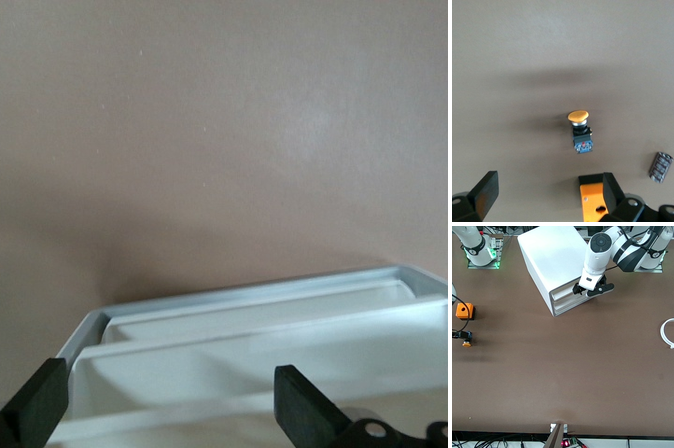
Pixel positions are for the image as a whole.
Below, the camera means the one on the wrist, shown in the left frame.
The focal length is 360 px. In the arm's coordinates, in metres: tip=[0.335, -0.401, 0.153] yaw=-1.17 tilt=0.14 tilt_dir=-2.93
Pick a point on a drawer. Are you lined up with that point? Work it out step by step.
Drawer: at (270, 358)
Where the gripper would land: (191, 256)
Offset right in the image ≈ 0.055 m
Offset up in the image ≈ -0.040 m
Image right, in the arm's axes = (cos(yaw), sin(yaw)) = (cos(-1.17), sin(-1.17)) = (0.390, -0.921)
Image up, in the arm's axes = (-sin(yaw), cos(yaw)) = (0.921, 0.390)
Move = offset right * image right + offset up * image up = 0.055 * (0.390, -0.921) + (-0.040) * (0.921, 0.390) = (-0.015, -0.066) m
Target = tip + move = (0.335, -0.401) + (-0.015, -0.066) = (0.320, -0.467) m
Distance to move = sqrt((-0.015)^2 + (-0.066)^2) = 0.068 m
Lined up (within 0.02 m)? 0.068 >= 0.02, so no
